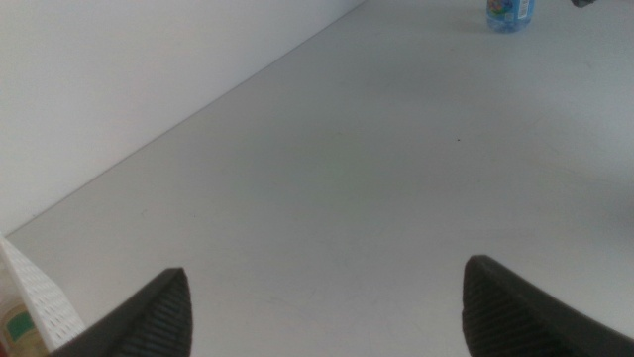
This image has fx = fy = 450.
closer to viewer point (285, 85) vs point (378, 310): point (378, 310)
point (448, 331)/point (356, 138) closer to camera: point (448, 331)
camera-to-point (487, 142) distance: 54.1 cm
lens-to-point (381, 118) distance: 60.7 cm
point (41, 248) depth from viewpoint: 58.5 cm
